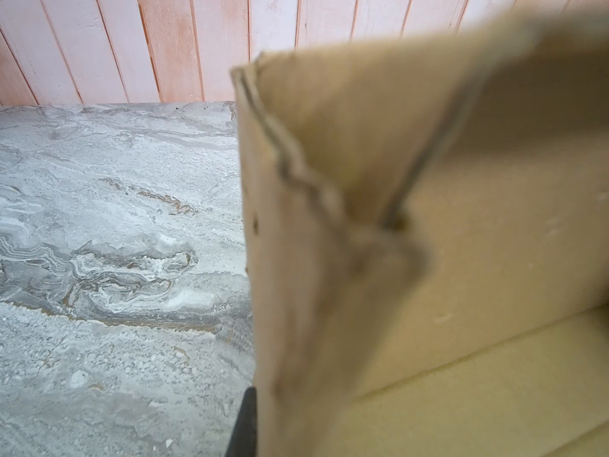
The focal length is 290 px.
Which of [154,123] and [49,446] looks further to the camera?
[154,123]

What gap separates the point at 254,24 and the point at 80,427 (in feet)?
1.44

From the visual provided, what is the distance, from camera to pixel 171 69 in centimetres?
39.8

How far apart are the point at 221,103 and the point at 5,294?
337 millimetres

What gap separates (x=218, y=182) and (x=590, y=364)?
11.76 inches

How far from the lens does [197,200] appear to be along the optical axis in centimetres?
27.7

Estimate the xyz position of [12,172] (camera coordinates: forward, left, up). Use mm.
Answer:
(279, 326, 60)

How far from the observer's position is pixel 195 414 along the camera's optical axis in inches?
6.16

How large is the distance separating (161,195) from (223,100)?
22.3 centimetres

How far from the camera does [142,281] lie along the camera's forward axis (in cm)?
20.9

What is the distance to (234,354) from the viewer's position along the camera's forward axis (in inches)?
7.20

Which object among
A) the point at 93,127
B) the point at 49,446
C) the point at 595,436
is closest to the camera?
the point at 49,446

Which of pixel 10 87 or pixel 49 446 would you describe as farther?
pixel 10 87

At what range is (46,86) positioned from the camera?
379 mm

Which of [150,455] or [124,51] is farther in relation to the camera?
[124,51]

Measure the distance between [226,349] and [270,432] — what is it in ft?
0.39

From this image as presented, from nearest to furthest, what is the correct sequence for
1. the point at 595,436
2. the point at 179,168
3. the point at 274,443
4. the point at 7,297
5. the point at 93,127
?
the point at 274,443 → the point at 595,436 → the point at 7,297 → the point at 179,168 → the point at 93,127

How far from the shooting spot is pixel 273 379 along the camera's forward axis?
92mm

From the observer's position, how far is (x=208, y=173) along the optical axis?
31.0cm

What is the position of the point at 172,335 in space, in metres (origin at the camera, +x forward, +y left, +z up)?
(0.185, 0.091, -0.069)

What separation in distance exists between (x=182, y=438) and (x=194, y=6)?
0.44 m

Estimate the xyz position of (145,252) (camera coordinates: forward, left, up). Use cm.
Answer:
(22.8, 13.6, -1.9)

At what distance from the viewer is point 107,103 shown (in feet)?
1.31
